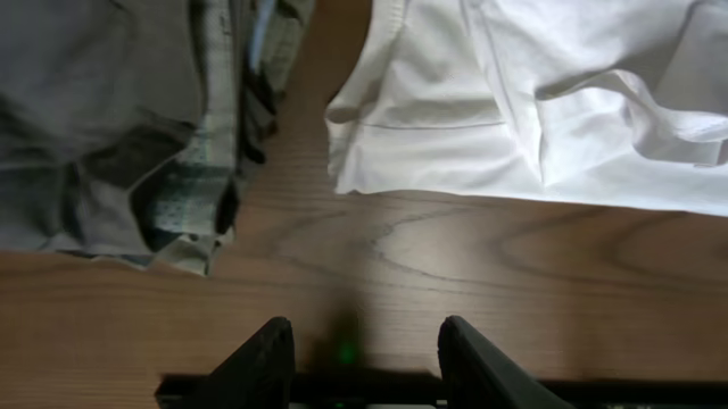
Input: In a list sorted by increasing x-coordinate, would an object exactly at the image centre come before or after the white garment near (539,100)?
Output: before
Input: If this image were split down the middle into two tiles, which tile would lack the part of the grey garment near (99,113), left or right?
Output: right
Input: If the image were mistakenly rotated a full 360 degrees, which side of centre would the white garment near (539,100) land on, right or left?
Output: right
